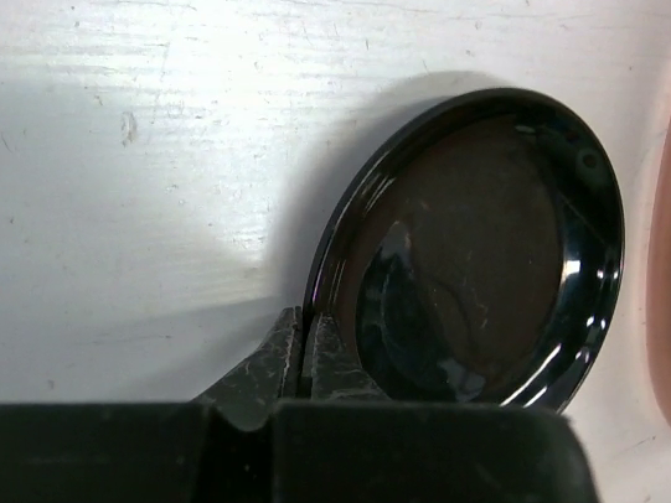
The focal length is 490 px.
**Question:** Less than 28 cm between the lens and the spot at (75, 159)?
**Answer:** yes

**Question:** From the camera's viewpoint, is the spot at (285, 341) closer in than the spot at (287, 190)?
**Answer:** yes

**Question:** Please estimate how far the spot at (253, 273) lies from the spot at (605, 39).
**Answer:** 17.2 cm

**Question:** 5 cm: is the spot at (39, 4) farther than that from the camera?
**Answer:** yes

